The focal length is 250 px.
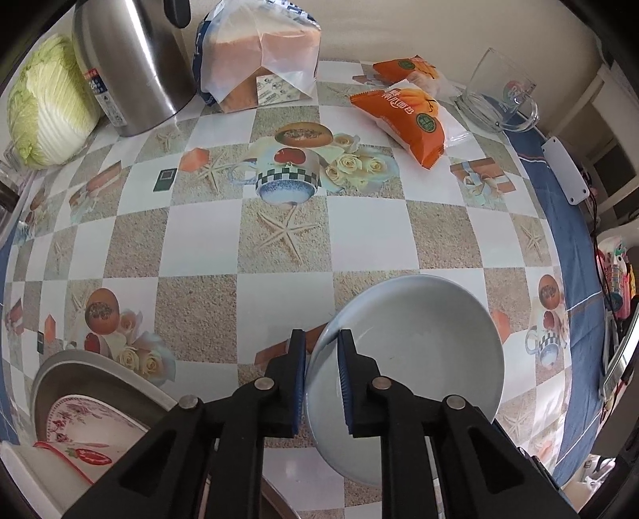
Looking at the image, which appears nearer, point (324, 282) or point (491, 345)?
point (491, 345)

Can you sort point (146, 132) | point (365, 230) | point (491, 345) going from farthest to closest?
point (146, 132) > point (365, 230) > point (491, 345)

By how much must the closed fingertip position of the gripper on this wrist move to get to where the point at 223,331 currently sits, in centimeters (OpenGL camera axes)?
(-6.4, -0.4, -2.2)

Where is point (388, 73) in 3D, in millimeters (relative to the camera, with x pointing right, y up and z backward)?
(88, 251, -221)

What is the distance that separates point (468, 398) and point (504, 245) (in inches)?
6.08

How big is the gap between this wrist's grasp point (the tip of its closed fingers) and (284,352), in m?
0.035

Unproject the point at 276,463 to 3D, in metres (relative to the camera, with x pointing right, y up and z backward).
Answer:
(-0.029, -0.130, -0.130)

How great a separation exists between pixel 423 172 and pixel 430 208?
4.0cm

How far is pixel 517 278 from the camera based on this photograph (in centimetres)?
17.9

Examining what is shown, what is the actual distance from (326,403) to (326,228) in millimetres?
119

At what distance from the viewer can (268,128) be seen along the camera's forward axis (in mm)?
203

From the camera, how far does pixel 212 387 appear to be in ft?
0.464

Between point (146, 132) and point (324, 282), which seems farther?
point (146, 132)

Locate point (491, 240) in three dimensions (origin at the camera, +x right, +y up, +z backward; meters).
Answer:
(0.164, 0.032, -0.188)

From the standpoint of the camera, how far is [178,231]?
0.169 metres

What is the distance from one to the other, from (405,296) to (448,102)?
31.7 cm

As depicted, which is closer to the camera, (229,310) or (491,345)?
(491,345)

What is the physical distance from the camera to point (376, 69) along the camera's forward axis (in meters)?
0.229

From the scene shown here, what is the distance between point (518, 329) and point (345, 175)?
0.691 feet

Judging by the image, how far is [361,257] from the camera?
17.4 cm

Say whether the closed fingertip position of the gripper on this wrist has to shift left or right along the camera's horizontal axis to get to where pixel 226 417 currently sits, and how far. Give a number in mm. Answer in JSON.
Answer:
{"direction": "left", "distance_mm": 27}

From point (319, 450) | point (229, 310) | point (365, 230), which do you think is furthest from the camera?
point (365, 230)

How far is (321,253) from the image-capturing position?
0.172 m

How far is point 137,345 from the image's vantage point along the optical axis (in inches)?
5.62

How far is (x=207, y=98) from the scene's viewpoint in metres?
0.186

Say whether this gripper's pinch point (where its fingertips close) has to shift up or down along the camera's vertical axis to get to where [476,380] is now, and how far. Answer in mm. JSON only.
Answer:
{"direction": "down", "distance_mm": 29}

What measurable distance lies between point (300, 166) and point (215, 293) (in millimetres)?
122
